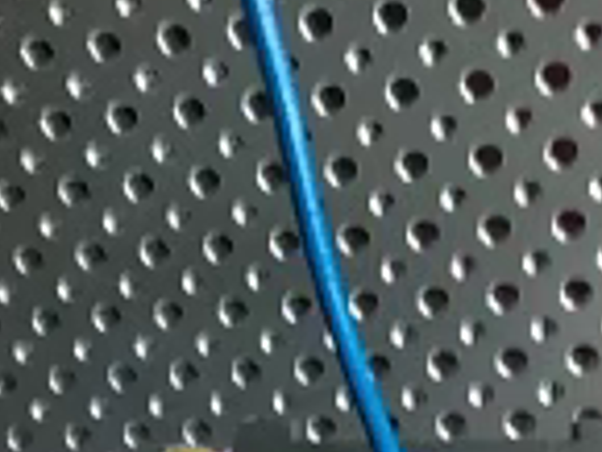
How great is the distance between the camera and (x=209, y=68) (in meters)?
0.344

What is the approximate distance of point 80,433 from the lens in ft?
1.312

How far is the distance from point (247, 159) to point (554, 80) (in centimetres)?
8.7

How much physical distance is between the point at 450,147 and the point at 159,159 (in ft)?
0.271

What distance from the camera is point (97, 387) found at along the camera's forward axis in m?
0.387

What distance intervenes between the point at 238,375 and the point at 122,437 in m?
0.046

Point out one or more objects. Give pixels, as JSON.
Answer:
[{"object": "cable", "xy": [292, 159]}]

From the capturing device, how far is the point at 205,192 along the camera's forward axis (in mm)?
356

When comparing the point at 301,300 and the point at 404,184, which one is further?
the point at 301,300

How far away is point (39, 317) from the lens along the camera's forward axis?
387 mm

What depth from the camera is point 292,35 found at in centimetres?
33.2

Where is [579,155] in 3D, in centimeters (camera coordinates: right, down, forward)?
(7.2, -1.8, 32.1)

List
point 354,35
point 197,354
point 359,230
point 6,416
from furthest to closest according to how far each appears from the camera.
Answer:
point 6,416, point 197,354, point 359,230, point 354,35

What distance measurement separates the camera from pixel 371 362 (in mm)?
362

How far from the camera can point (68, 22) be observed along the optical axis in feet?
1.148

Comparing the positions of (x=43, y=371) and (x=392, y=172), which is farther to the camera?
(x=43, y=371)

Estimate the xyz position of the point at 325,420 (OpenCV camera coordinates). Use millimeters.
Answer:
(7, 59, 375)

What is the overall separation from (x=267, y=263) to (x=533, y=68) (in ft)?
0.309
